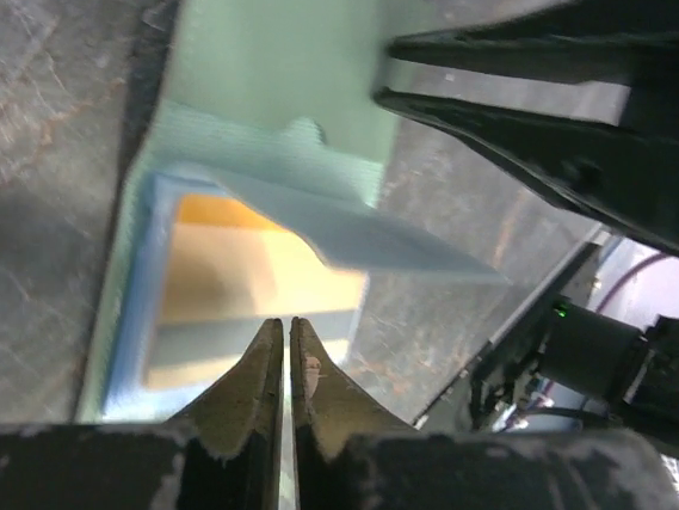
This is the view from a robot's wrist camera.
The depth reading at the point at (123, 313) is 14 centimeters.
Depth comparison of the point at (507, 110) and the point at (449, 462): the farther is the point at (507, 110).
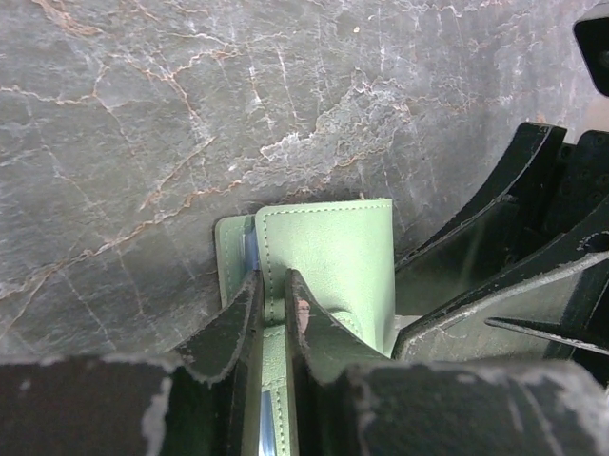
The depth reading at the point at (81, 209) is 11 centimeters.
